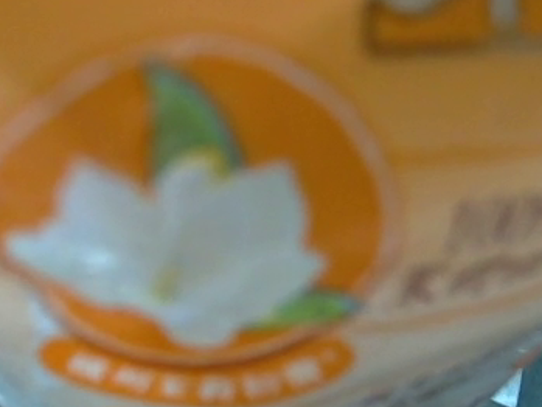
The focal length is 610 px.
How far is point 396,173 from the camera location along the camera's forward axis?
0.047m

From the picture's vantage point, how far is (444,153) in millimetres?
47

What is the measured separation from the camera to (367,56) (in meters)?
0.045

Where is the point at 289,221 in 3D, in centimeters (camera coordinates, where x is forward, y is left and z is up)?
(4.8, -0.1, -0.1)

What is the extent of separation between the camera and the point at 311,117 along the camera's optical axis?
0.045 m

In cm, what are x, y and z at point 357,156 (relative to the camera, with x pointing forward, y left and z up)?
(4.7, -0.6, 0.4)

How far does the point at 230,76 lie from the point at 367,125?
11 mm

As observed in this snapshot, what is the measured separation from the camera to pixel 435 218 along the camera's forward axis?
0.162 ft

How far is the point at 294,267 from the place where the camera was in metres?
0.049

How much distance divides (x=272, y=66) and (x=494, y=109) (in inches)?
0.67

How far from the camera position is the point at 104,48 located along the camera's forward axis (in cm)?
4.3

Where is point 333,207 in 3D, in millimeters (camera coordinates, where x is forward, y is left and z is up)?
(48, -5, 0)

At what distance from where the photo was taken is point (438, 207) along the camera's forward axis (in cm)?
4.9

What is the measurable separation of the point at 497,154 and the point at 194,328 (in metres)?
0.027

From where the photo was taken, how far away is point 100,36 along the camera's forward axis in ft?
0.139
